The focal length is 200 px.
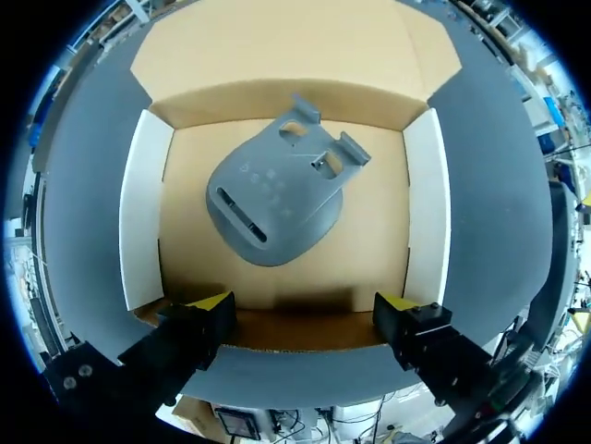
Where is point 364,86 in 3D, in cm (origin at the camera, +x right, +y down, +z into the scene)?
(3.9, -9.2, 9.7)

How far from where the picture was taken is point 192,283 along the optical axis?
13.5cm

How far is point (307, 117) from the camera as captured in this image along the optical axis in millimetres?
111

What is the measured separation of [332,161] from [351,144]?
0.021 m

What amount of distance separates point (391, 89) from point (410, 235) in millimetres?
110

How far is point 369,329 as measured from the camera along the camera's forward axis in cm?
10.7

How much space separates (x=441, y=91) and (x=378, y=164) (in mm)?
141

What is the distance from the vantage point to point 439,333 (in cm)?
5.5

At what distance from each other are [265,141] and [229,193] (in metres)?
0.040

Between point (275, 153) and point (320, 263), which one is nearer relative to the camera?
point (275, 153)

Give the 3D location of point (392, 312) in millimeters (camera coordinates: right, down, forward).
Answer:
(45, 42, 84)

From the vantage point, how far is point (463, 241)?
0.434ft

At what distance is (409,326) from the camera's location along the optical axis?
6.6 centimetres

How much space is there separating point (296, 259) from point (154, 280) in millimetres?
127

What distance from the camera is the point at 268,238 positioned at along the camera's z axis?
0.118m

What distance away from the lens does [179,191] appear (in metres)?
0.137

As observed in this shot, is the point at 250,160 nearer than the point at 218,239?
Yes

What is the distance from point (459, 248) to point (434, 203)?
0.065 m

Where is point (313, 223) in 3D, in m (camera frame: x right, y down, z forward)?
(0.006, -0.003, 0.120)

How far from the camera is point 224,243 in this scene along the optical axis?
5.32 inches

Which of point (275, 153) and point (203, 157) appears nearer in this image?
point (275, 153)
